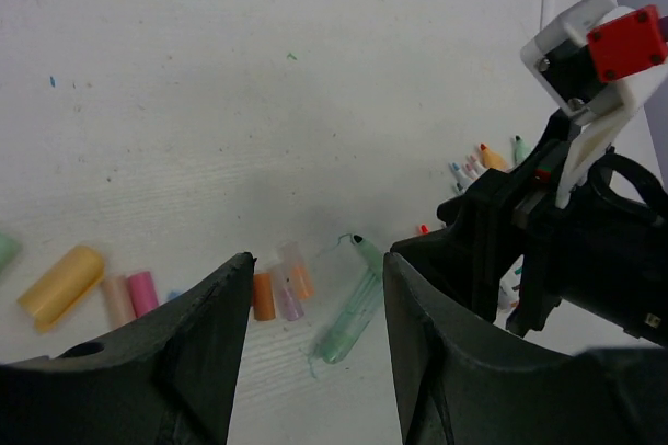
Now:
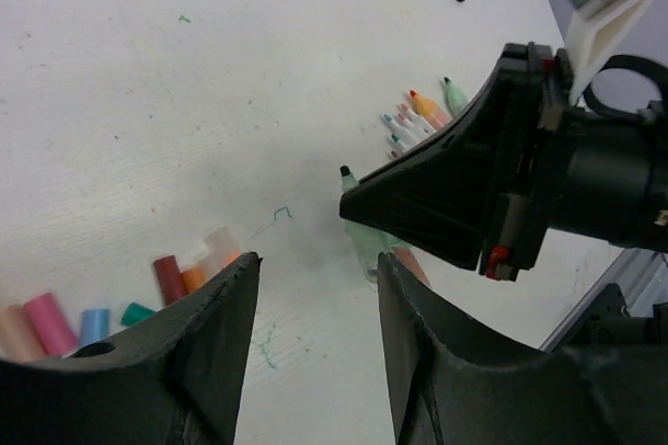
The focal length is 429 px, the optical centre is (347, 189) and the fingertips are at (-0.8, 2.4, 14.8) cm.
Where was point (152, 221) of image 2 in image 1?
[237, 227]
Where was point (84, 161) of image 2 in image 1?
[193, 166]
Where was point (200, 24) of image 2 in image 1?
[304, 62]
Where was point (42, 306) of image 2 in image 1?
[141, 281]
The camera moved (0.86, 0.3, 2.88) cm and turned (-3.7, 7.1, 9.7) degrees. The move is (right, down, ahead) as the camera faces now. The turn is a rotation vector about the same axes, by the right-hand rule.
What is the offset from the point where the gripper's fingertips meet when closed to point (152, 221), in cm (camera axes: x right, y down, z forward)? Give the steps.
In image 1: (237, 227)
Lens distortion: small
With the camera's turn undone = (237, 227) rotated by (3.7, -7.1, -9.7) degrees = (185, 223)
Disparity in x = 185 - 152 = 33 px
Pixels from centre = 185 - 347 = -162 px
Depth = (focal length · move right - pixels from centre · move ahead) / disparity = (429 · 0.86 - (-162) · 2.88) / 33 = (368.94 - (-466.56)) / 33 = 835.5 / 33 = 25.3 cm
Right of the camera = (x - centre x) · depth / focal length = (152 - 347) · 25.3 / 429 = -11.5 cm
Down from the camera = (y - centre y) · depth / focal length = (221 - 189) · 25.3 / 429 = 1.9 cm
Offset = (right, down, depth) - fingertips = (-11.5, 1.9, 25.3) - (-0.8, 2.4, 14.8) = (-10.7, -0.5, 10.5) cm
Between the fingers? no
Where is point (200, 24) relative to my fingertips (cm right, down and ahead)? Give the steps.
In image 1: (304, 62)
Lens distortion: small
With the camera's turn undone = (304, 62) rotated by (3.7, -7.1, -9.7) degrees = (224, 42)
Disparity in x = 224 - 200 = 24 px
Pixels from centre = 224 - 347 = -123 px
Depth = (focal length · move right - pixels from centre · move ahead) / disparity = (429 · 0.86 - (-123) · 2.88) / 24 = (368.94 - (-354.24)) / 24 = 723.18 / 24 = 30.1 cm
Right of the camera ≈ -10.4 cm
Down from the camera ≈ -11.7 cm
Offset = (right, down, depth) - fingertips = (-10.4, -11.7, 30.1) - (-0.8, 2.4, 14.8) = (-9.6, -14.1, 15.3) cm
Between the fingers? no
